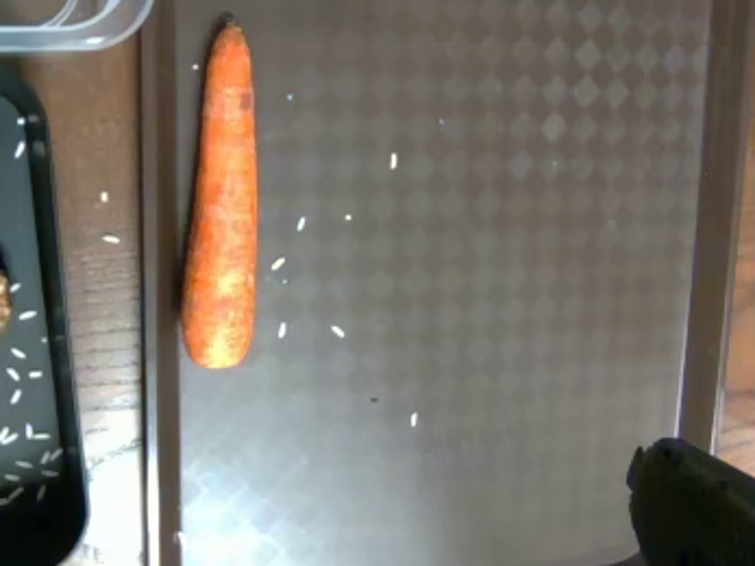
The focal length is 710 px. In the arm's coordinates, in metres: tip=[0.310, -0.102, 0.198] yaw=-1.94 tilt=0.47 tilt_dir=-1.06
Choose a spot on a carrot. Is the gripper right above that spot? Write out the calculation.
Carrot: at (220, 262)
Where the gripper would land: (147, 266)
Offset right in the image ≈ 0.027 m
Offset up in the image ≈ 0.003 m
Image right, in the arm's axes = (cos(yaw), sin(yaw)) = (cos(-1.94), sin(-1.94)) = (-0.361, -0.933)
Image up, in the arm's axes = (-sin(yaw), cos(yaw)) = (0.933, -0.361)
Move = offset right × image right + offset up × image up = 0.027 × (-0.361, -0.933) + 0.003 × (0.933, -0.361) = (-0.007, -0.026) m
Goal = tip + move = (0.310, -0.102) + (-0.007, -0.026) = (0.303, -0.128) m
Distance to move = √((-0.007)² + (-0.026)²) = 0.027 m
Lined up (within 0.02 m)? 0.027 ≥ 0.02, so no
